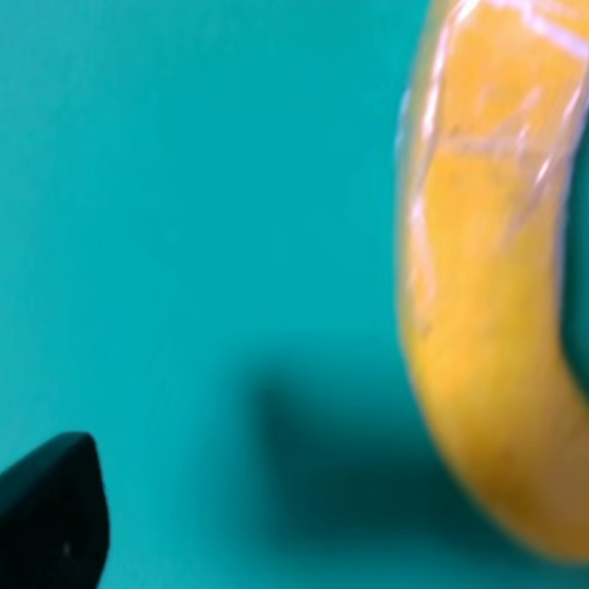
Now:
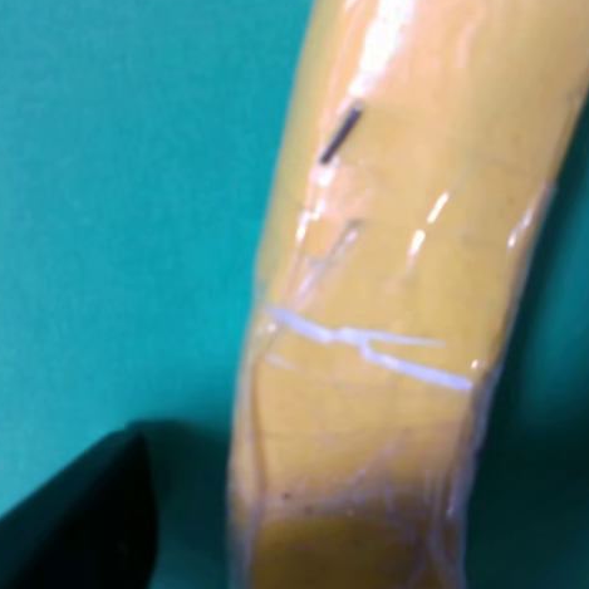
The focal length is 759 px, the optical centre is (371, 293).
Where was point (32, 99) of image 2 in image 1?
out of view
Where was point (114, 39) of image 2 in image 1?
out of view
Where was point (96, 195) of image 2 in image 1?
out of view
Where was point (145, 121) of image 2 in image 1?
out of view
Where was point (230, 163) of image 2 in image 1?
out of view
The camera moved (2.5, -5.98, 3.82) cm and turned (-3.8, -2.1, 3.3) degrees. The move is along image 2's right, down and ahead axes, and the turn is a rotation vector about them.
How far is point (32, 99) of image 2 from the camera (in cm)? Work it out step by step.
In image 1: out of view, so can't triangulate
Estimated depth ≈ 10.3 cm
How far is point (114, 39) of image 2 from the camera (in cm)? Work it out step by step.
In image 1: out of view, so can't triangulate
Estimated depth ≈ 10.1 cm
